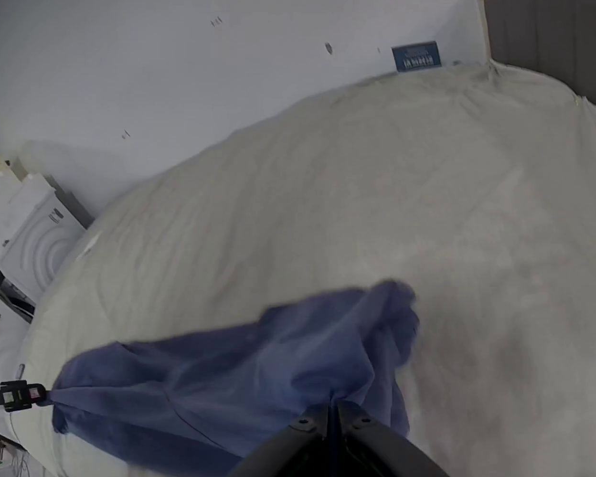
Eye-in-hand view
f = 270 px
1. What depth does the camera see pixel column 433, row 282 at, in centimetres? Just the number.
23.6
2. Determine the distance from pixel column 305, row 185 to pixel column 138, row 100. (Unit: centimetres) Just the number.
106.8
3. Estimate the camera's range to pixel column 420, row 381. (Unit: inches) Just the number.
7.0
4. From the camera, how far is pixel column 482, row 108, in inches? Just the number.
16.9
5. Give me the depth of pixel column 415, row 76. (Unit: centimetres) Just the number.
74.8
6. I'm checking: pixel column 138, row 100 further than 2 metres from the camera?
no
